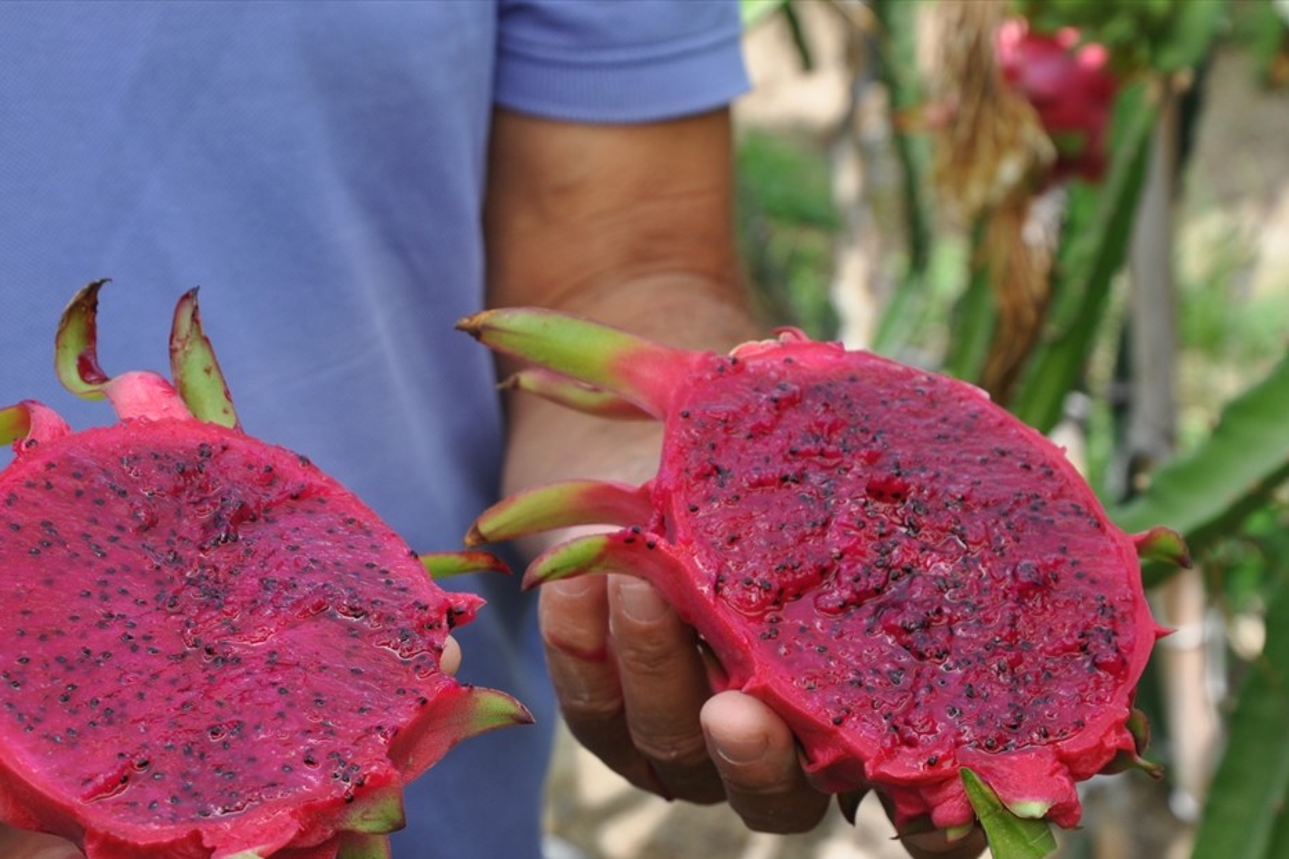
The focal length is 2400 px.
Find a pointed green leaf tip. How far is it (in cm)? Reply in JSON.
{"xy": [585, 354], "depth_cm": 48.9}
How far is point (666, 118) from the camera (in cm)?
56.0
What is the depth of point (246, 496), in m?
0.47
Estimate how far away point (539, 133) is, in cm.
56.5
